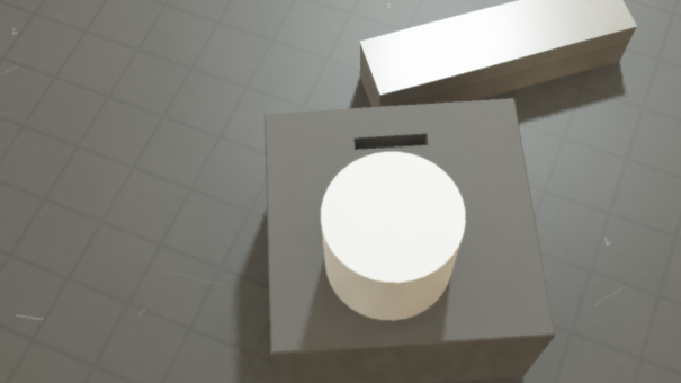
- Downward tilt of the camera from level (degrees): 63°
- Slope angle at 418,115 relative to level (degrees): 0°
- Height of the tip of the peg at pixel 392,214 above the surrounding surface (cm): 3.1 cm
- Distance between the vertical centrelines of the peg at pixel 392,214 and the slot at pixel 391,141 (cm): 4.1 cm
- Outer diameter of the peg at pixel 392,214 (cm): 3.8 cm
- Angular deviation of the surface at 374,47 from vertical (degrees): 90°
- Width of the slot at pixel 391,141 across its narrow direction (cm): 0.4 cm
